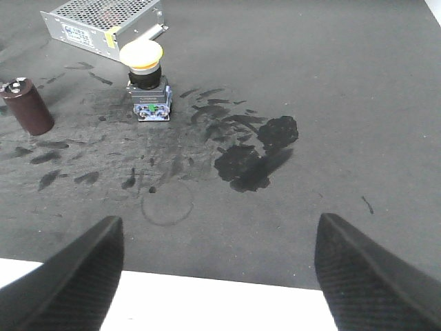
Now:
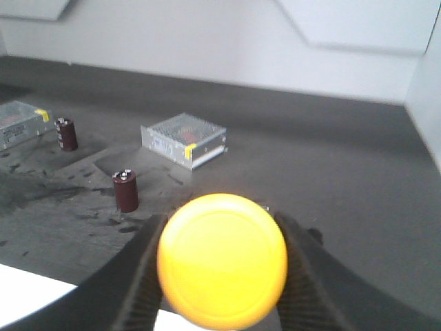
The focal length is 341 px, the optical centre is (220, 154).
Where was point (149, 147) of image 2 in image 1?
[61, 39]
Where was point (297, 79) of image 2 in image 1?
out of view
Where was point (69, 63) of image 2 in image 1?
out of view
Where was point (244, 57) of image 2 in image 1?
out of view
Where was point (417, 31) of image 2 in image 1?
out of view
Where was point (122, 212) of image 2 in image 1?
[33, 135]
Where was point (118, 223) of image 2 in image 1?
[30, 152]
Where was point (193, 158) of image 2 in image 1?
[121, 46]
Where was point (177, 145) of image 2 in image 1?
[94, 31]
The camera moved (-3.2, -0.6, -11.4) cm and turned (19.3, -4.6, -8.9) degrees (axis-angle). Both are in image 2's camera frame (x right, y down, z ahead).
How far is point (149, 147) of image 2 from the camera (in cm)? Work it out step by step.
Match in image 1: (61, 39)
Lens distortion: small
With the camera's turn undone = (61, 39) rotated by (-19.3, 4.6, 8.9) degrees = (111, 140)
Shift in x = 111 − 149 = -38 px
Pixels from centre = 111 − 220 = -109 px
Depth = (focal length × move right − pixels from centre × move ahead) ÷ shift = (341 × (-3.2) − (-109) × (-11.4)) ÷ (-38) = (-1091.2 − 1242.6) ÷ (-38) = -2333.8 ÷ (-38) = 61.4 cm
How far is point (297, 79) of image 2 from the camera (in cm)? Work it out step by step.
Match in image 1: out of view, so can't triangulate
Estimated depth ≈ 93.1 cm
